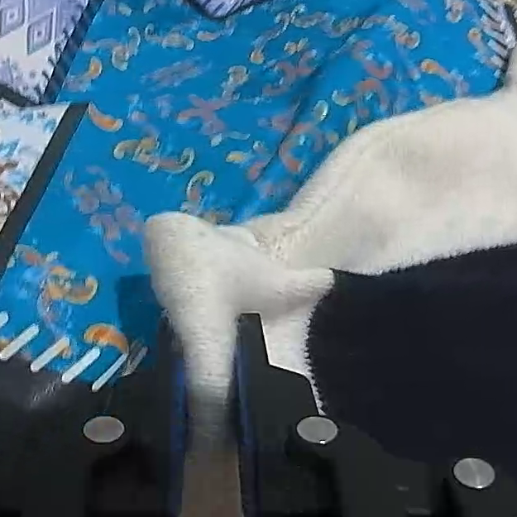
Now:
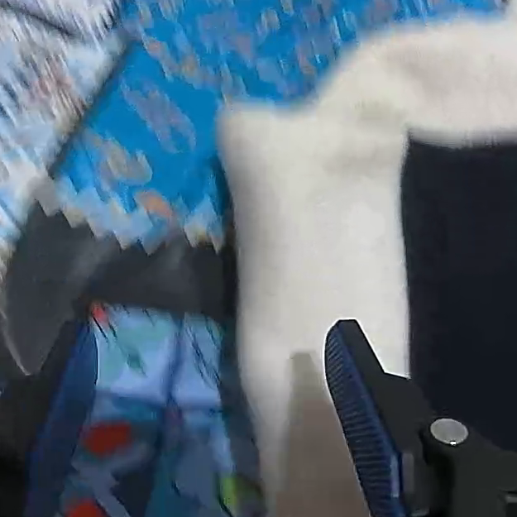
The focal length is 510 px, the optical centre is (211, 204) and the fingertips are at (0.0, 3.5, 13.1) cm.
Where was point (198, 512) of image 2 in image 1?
out of view
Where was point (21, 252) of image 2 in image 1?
out of view
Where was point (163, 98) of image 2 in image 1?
[111, 187]
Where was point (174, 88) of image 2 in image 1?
[125, 173]
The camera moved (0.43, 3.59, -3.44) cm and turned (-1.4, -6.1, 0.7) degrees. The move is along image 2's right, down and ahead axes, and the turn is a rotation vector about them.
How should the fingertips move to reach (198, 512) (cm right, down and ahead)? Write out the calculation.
Match in image 1: out of view, so can't triangulate
Depth by eye ≈ 14.5 cm
Right of the camera ≈ -0.4 cm
Down from the camera ≈ 10.1 cm
Offset = (right, down, depth) - fingertips = (-0.4, 10.1, 14.5) - (0.0, 3.5, 13.1) = (-0.4, 6.6, 1.4) cm
Between the fingers? no
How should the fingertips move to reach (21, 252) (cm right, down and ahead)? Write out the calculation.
Match in image 1: out of view, so can't triangulate
Depth by eye ≈ 16.7 cm
Right of the camera ≈ -6.5 cm
Down from the camera ≈ 1.7 cm
Offset = (right, down, depth) - fingertips = (-6.5, 1.7, 16.7) - (0.0, 3.5, 13.1) = (-6.5, -1.8, 3.6) cm
Between the fingers? no
